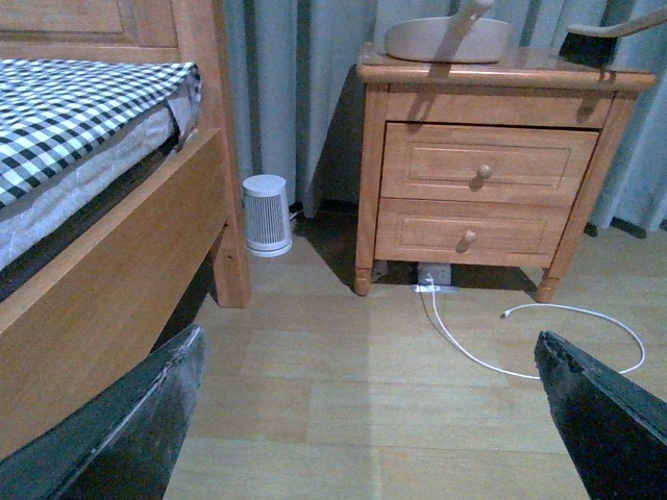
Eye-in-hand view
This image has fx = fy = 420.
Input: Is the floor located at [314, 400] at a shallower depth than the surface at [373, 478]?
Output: No
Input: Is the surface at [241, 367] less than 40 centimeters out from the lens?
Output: No
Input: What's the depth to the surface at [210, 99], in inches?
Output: 26.2 inches
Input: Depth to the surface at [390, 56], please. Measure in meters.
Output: 0.761 meters
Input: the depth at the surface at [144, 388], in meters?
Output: 0.075 meters
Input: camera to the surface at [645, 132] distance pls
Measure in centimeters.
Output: 105.4 centimeters
